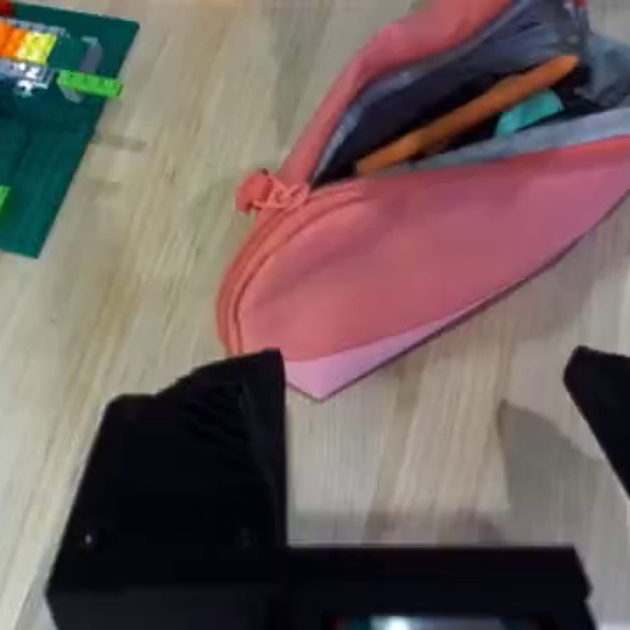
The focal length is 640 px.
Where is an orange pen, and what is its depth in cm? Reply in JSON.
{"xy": [515, 88], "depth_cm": 29.0}
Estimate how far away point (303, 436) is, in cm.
29.5
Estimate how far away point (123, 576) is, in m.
0.11
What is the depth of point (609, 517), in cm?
27.1
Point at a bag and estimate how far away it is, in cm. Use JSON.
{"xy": [378, 252], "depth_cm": 24.3}
